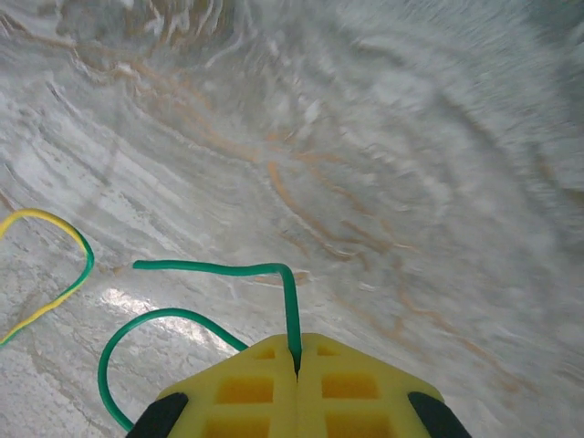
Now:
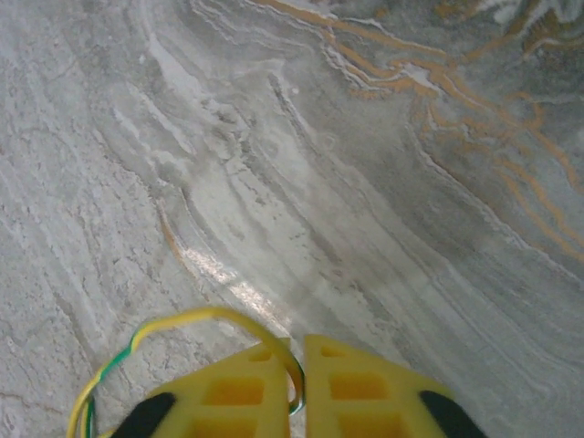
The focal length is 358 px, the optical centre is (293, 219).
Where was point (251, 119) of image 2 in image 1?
[40, 110]
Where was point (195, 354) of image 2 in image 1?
[38, 274]
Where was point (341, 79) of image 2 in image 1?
[87, 77]
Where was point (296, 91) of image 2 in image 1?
[63, 88]
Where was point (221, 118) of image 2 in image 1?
[21, 113]
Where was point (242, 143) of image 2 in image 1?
[38, 126]
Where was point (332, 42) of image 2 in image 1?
[77, 57]
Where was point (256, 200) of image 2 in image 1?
[55, 159]
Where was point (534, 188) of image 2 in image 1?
[194, 115]
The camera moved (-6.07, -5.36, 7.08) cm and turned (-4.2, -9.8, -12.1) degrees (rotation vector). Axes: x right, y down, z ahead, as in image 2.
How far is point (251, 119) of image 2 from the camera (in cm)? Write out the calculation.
Match in image 1: (40, 110)
Lens distortion: small
Corrected for the turn = (40, 110) rotated by (4.2, 9.8, 12.1) degrees = (145, 51)
Shift in x = 145 − 251 = -106 px
Pixels from centre = 145 − 293 = -148 px
Depth = (focal length × move right − pixels from centre × move ahead) / shift = (358 × (-6.07) − (-148) × 7.08) / (-106) = (-2173.06 − (-1047.84)) / (-106) = -1125.22 / (-106) = 10.6 cm
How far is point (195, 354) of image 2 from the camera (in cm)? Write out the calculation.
Match in image 1: (38, 274)
Lens distortion: small
Corrected for the turn = (38, 274) rotated by (4.2, 9.8, 12.1) degrees = (119, 200)
Shift in y = 200 − 354 = -154 px
Pixels from centre = 200 − 219 = -19 px
Depth = (focal length × move down − pixels from centre × move ahead) / shift = (358 × (-5.36) − (-19) × 7.08) / (-154) = (-1918.88 − (-134.52)) / (-154) = -1784.36 / (-154) = 11.6 cm
